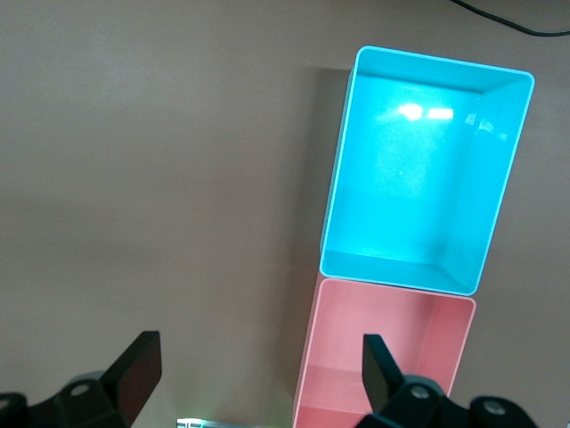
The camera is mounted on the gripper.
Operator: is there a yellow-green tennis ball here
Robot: Nope
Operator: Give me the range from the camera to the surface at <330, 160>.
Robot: 57.2 centimeters
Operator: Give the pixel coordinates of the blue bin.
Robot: <419, 169>
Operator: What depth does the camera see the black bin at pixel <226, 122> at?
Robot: Black bin not visible
